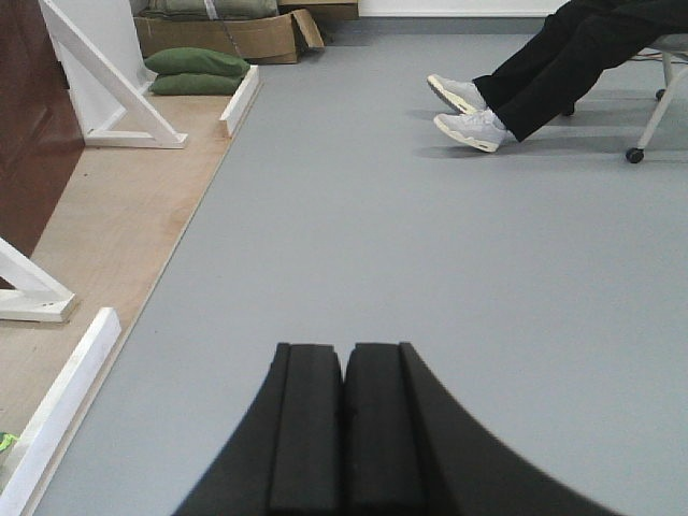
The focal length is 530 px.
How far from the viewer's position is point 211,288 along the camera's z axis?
146.1 centimetres

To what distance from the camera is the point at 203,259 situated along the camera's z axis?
1.566 m

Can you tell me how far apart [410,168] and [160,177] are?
91.3 cm

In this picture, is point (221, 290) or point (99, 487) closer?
point (99, 487)

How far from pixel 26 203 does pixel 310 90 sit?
4.669 ft

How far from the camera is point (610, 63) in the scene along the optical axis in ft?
6.187

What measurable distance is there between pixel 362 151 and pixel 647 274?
108.2 cm

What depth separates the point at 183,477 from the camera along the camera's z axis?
1024mm

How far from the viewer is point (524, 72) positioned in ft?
7.022

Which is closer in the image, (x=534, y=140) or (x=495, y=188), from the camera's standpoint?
(x=495, y=188)

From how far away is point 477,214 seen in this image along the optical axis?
173.3cm

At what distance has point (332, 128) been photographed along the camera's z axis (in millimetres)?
2279

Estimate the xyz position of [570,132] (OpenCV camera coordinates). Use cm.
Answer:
(92.9, -43.7, 219.4)

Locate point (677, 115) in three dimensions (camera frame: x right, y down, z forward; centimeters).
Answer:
(143.8, -53.3, 230.7)

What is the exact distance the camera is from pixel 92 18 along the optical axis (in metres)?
2.156

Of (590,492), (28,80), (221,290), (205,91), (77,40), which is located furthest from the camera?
(205,91)

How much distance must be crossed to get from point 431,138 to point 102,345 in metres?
1.479

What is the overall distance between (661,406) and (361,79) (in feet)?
6.818

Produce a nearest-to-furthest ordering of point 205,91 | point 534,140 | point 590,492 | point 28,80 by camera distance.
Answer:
1. point 590,492
2. point 28,80
3. point 534,140
4. point 205,91

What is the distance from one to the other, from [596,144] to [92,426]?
1.969 meters

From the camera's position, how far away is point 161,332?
1.331 meters

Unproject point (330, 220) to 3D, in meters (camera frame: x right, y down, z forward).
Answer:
(-0.041, -0.060, 1.720)

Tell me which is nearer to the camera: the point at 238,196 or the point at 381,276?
the point at 381,276
